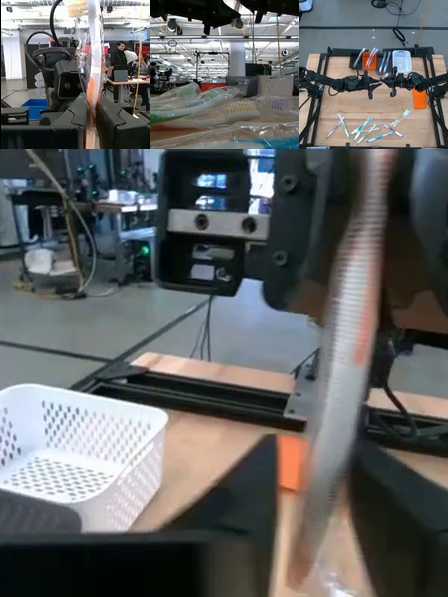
What is the Euclidean distance between the wrapped handle at column 320, row 485 and point column 31, row 286 (meters)?
4.81m
What's the depth to point column 31, row 286 (meters)?
4.38m
Camera distance of the wrapped handle at column 320, row 485 (meters)?
0.09m
Range to point column 274, row 466 (meters)?
0.08m
Does point column 210, row 324 lie farther from the camera than point column 178, row 487? True or false?
True
Now find how far point column 178, row 487 is from point column 171, row 511. Use meters.
0.04m
